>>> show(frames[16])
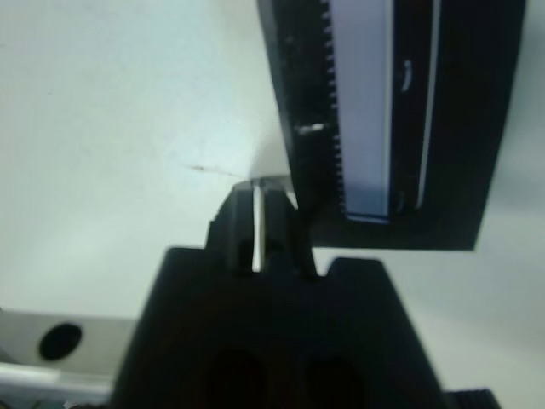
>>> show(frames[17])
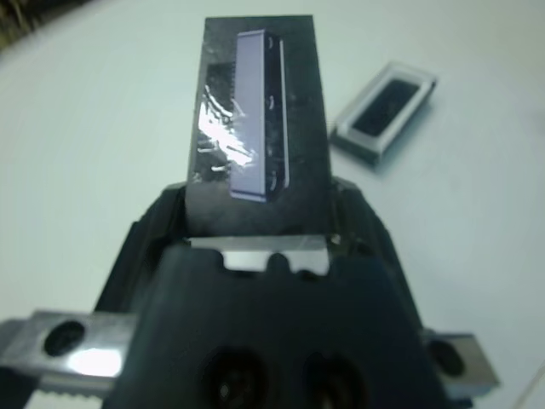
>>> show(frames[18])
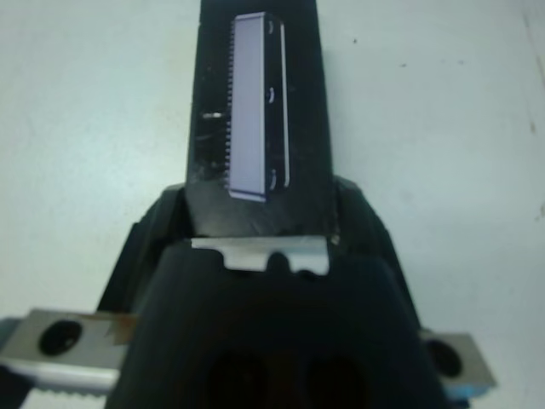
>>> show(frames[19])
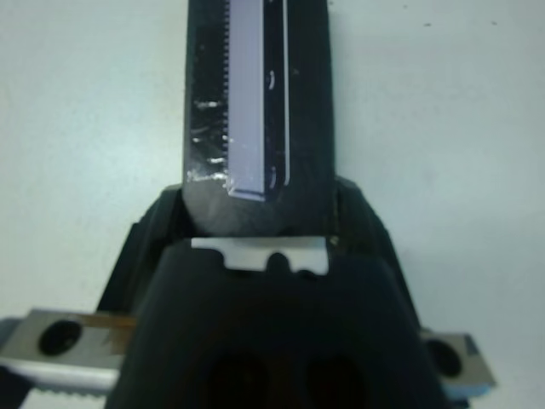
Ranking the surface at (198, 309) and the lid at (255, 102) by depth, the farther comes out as the lid at (255, 102).
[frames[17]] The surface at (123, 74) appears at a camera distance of 321 millimeters.
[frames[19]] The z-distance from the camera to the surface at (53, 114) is 129 millimeters.
